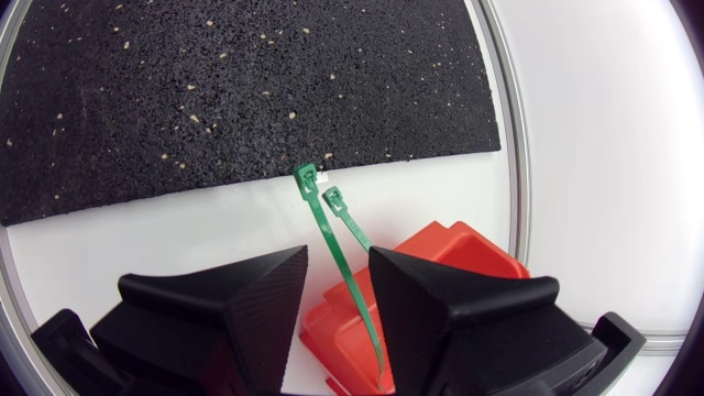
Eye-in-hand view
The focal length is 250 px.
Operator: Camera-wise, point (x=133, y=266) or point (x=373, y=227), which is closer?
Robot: point (x=133, y=266)
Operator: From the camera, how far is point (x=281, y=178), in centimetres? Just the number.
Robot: 17
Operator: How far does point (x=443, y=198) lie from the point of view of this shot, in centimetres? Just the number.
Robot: 27
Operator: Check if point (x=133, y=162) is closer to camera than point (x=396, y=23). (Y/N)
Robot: Y
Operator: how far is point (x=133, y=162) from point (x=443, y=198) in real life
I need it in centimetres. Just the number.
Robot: 29
